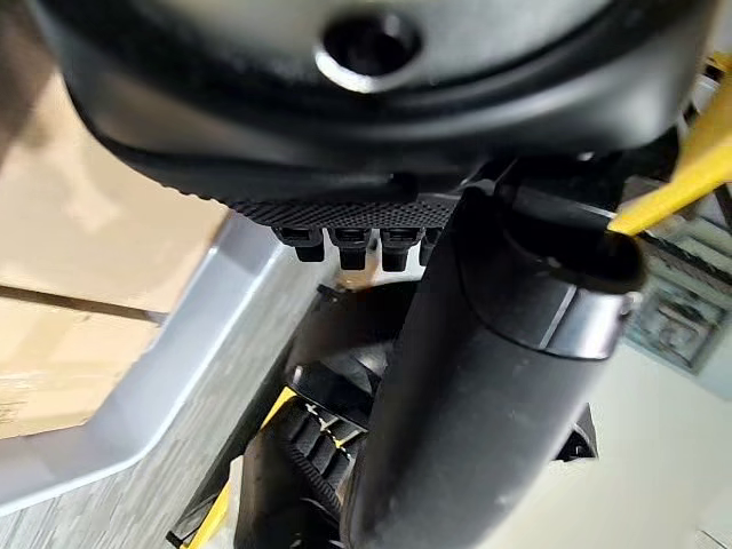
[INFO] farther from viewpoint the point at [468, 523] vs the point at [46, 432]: The point at [46, 432]
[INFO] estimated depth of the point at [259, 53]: 1.7 inches
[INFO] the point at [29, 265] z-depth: 13.1 inches
